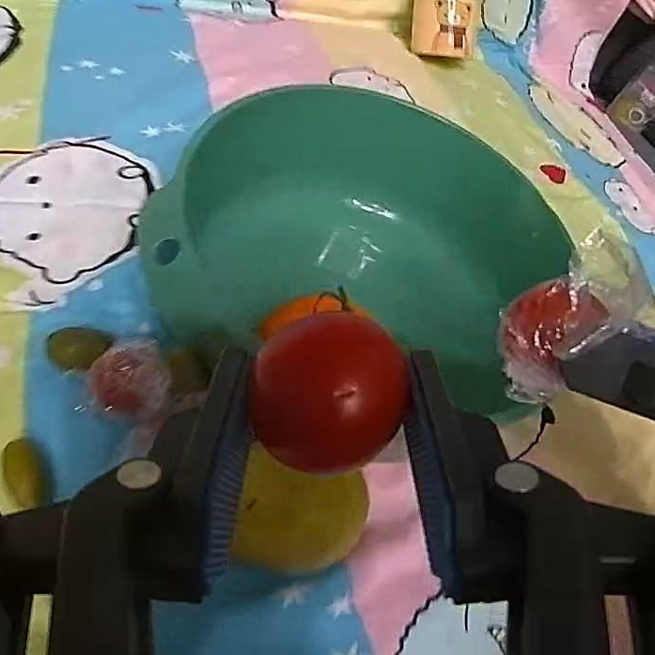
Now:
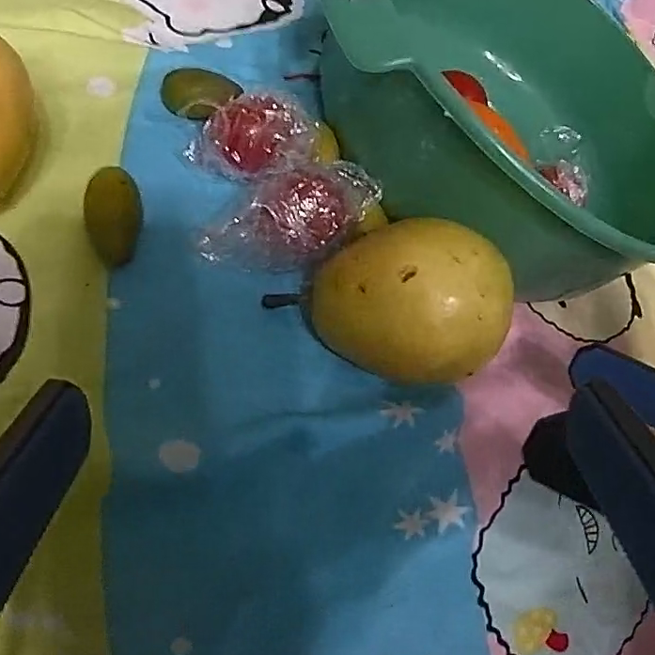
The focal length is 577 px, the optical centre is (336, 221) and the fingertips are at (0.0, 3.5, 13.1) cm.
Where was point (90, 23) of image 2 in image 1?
out of view
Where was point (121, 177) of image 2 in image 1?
[26, 446]
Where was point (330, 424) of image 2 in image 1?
[224, 615]
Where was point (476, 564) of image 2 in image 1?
out of view
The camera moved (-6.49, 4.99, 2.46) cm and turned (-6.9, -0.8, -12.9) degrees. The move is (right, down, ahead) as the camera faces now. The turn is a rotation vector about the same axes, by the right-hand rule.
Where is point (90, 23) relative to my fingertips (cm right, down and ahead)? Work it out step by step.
Match in image 1: out of view, so can't triangulate
Depth by eye ~ 21.2 cm
Right of the camera ~ -10.1 cm
Down from the camera ~ -8.1 cm
Offset = (right, down, depth) - fingertips = (-10.1, -8.1, 21.2) - (0.0, 3.5, 13.1) = (-10.1, -11.6, 8.1) cm
Between the fingers? no
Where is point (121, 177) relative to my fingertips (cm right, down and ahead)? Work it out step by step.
Match in image 1: (26, 446)
Lens distortion: too large to triangulate
Depth by eye ~ 17.0 cm
Right of the camera ~ -6.7 cm
Down from the camera ~ -1.4 cm
Offset = (right, down, depth) - fingertips = (-6.7, -1.4, 17.0) - (0.0, 3.5, 13.1) = (-6.7, -4.9, 3.9) cm
Between the fingers? no
